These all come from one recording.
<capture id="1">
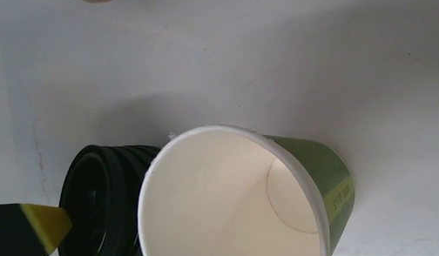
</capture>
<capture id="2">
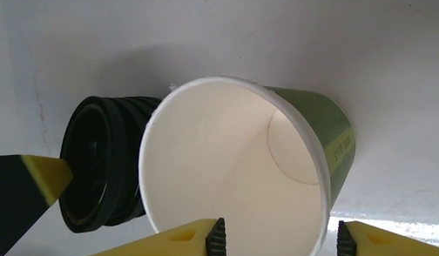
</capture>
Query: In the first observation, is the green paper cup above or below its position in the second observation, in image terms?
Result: Below.
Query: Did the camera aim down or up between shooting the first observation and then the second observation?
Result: Down.
